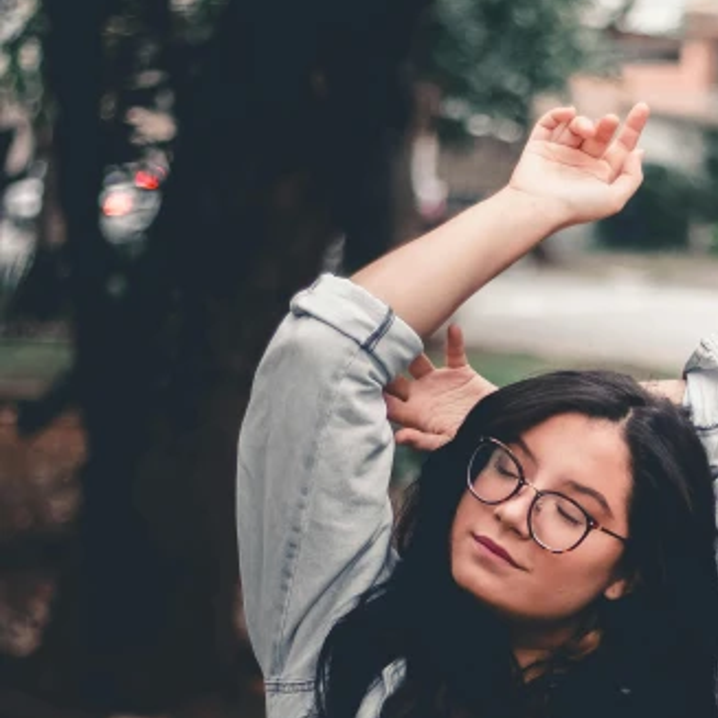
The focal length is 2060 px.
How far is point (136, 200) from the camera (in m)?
7.793
